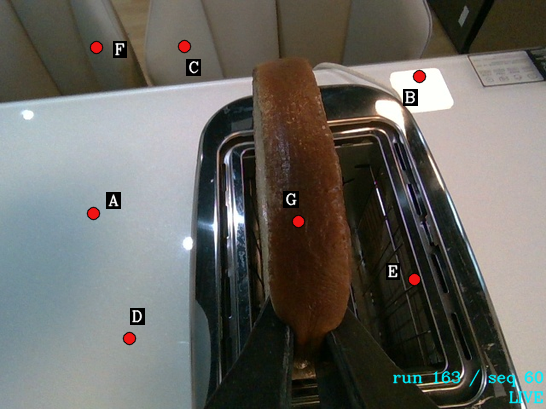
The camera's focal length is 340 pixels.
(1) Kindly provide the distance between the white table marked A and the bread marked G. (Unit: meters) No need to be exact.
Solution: 0.43 metres.
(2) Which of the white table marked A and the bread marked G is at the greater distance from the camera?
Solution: The white table.
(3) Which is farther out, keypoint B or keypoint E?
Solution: Keypoint B.
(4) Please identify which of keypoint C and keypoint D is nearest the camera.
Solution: Keypoint D.
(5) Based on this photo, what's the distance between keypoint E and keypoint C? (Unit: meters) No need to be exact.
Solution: 0.56 metres.
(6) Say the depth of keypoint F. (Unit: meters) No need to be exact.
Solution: 0.63 metres.
